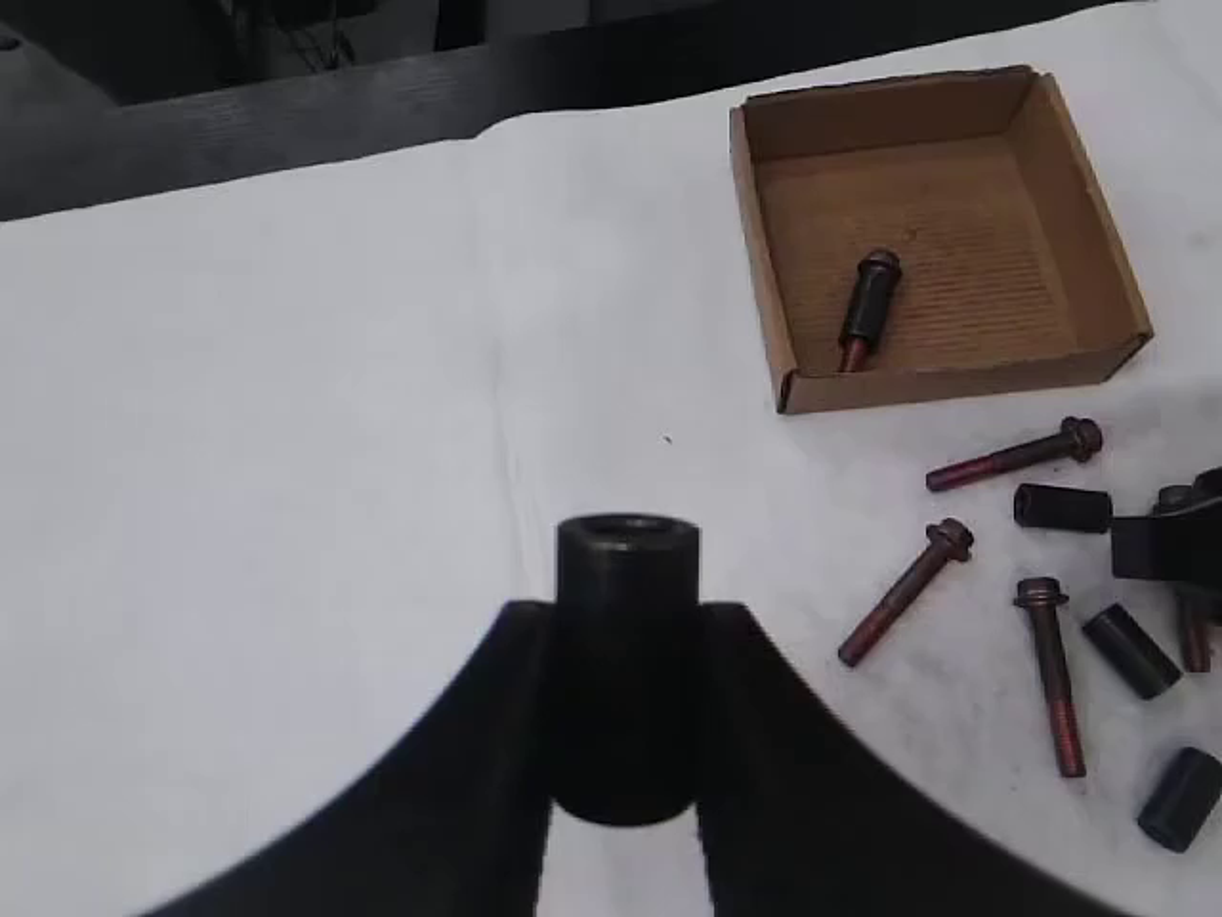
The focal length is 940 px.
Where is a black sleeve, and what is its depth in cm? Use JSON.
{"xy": [629, 574], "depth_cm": 10.6}
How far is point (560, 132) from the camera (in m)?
0.499
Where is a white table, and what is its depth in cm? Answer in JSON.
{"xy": [287, 384], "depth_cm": 44.4}
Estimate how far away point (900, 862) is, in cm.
6.5
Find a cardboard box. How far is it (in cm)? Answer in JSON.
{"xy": [955, 384], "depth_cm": 41.1}
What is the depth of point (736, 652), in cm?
10.0
